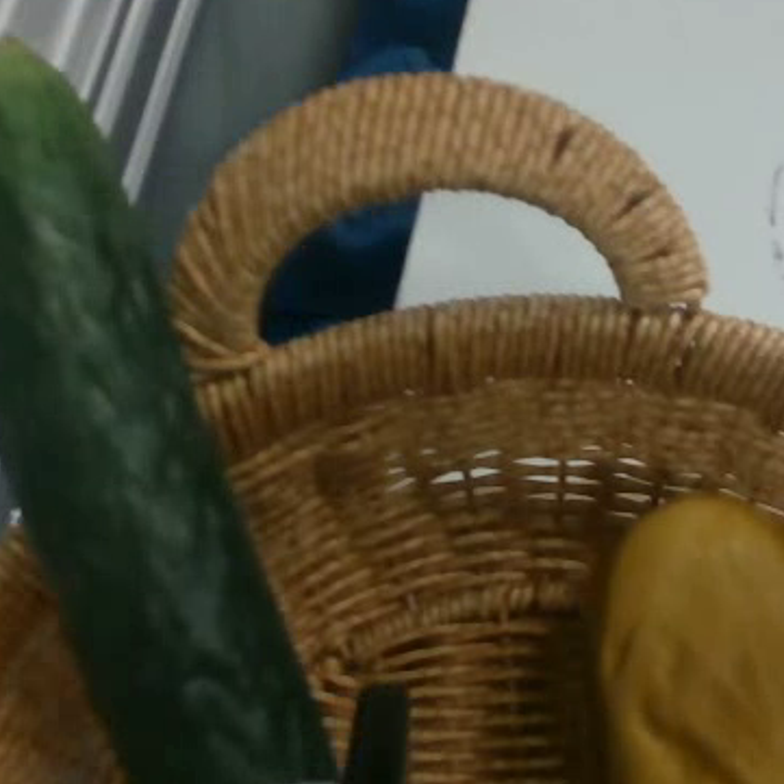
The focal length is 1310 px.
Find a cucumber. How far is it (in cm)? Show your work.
Location: (100, 439)
Edge pixels: (9, 479), (199, 411)
Apparent size = sqrt((199 - 9)^2 + (479 - 411)^2) = 202 px
True size: about 3.5 cm
Depth = focal length * true size / apparent size = 1310 * 3.5 / 202 = 22.7 cm
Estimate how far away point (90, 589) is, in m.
0.230
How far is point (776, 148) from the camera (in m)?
0.387
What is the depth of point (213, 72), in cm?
73.0
